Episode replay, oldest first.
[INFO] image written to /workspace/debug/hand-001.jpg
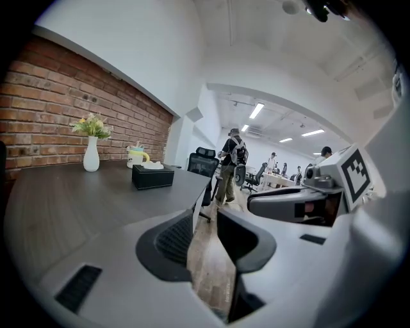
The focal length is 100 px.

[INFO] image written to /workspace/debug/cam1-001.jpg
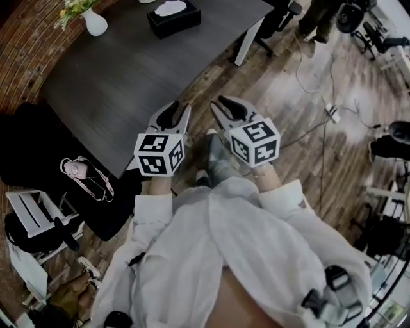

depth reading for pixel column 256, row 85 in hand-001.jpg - 115 centimeters
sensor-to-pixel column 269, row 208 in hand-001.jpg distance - 10 centimeters
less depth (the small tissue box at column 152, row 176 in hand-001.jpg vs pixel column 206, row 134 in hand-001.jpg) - the small tissue box at column 152, row 176 in hand-001.jpg
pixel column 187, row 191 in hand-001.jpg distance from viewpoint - 55 centimeters
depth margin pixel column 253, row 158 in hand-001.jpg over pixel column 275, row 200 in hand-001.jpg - 485 centimeters
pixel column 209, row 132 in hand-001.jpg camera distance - 320 centimeters
